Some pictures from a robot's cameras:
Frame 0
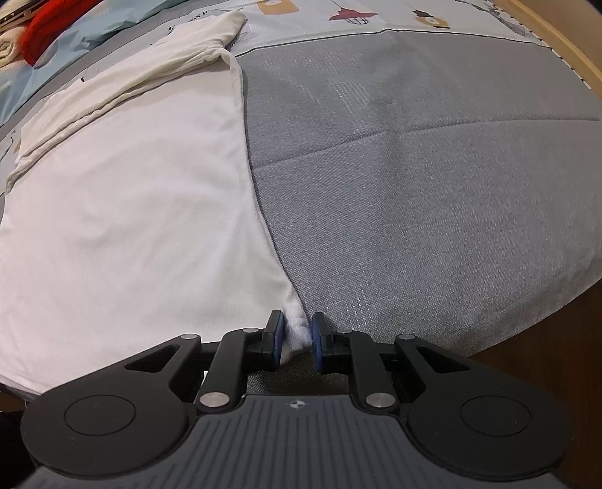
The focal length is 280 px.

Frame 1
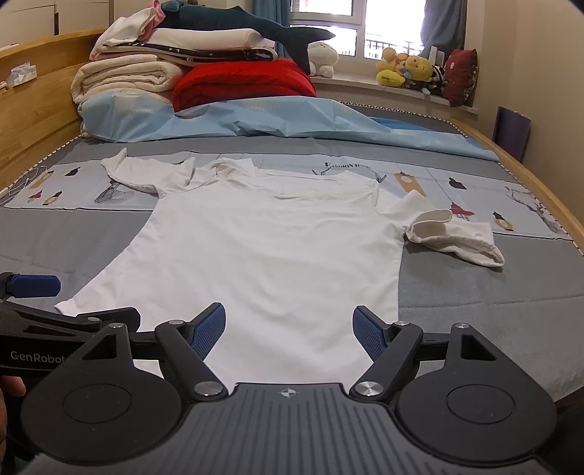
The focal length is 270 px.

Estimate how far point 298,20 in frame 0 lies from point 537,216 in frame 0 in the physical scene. 41.3 centimeters
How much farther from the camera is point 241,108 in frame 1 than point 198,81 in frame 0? 62.1 centimeters
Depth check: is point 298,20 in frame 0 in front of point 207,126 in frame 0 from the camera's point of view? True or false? false
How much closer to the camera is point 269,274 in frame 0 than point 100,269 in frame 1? 20.7 centimeters
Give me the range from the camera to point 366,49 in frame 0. 27.4 centimeters
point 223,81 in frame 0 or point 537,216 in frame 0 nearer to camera point 537,216 in frame 0
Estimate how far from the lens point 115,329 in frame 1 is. 7.7 centimeters
